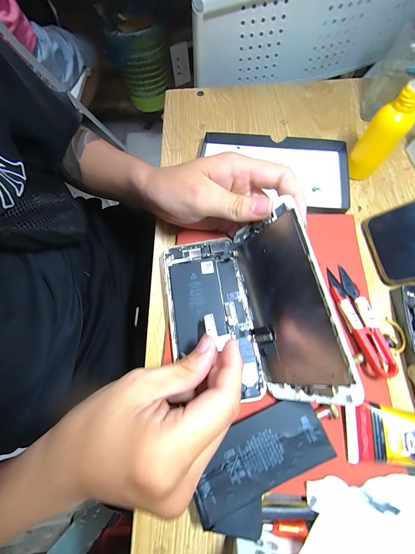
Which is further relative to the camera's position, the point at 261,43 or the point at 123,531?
the point at 123,531

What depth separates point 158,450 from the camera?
105mm

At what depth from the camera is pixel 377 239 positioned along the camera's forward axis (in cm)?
22.1

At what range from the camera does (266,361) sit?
18.3cm

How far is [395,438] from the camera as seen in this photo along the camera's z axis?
6.29 inches

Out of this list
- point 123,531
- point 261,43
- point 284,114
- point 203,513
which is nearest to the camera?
point 203,513

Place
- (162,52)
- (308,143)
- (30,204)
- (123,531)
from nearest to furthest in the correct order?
(30,204), (308,143), (123,531), (162,52)

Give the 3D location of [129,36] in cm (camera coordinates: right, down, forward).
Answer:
(-33.8, -104.2, 93.0)

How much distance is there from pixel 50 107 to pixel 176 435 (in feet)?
1.20

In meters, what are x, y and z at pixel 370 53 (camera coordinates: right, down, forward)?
(0.288, -0.394, 0.378)

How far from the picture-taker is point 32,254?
10.87 inches

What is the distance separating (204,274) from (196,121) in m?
0.25

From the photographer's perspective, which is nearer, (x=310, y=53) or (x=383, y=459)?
(x=383, y=459)

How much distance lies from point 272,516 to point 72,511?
0.90 metres

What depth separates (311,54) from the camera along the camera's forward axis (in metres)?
0.35

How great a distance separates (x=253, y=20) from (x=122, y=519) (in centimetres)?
105.1

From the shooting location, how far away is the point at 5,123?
0.21m

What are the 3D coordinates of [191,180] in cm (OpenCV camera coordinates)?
(-1.3, -7.9, 17.5)

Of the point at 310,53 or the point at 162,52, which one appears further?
the point at 162,52

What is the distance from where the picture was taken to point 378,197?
0.26 meters

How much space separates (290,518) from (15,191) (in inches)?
14.59

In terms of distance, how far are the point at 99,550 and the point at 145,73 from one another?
1.70 metres

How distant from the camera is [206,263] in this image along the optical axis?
8.80 inches
